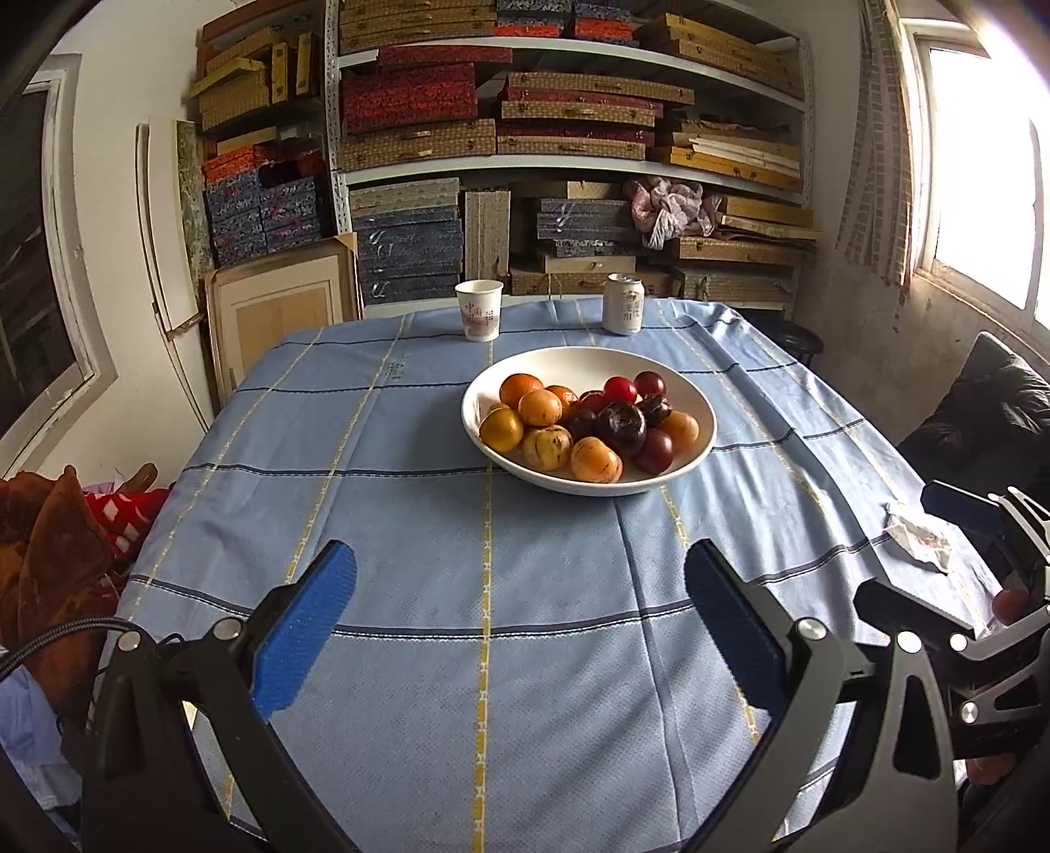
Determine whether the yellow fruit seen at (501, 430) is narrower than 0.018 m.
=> No
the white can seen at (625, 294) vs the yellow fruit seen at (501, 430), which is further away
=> The white can
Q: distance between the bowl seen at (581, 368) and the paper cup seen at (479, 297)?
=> Approx. 0.189 m
